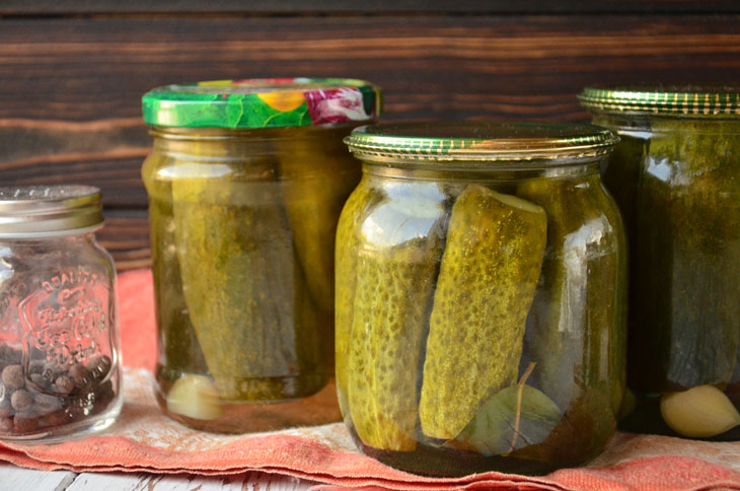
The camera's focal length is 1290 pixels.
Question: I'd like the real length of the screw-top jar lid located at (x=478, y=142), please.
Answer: 86 millimeters

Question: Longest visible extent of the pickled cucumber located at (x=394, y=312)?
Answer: 86 millimeters

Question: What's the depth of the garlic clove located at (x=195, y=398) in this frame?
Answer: 474 millimeters

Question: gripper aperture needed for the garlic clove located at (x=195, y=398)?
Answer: 16 millimeters

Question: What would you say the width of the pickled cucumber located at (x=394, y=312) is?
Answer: 24 millimeters

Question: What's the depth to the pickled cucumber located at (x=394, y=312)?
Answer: 415 millimeters

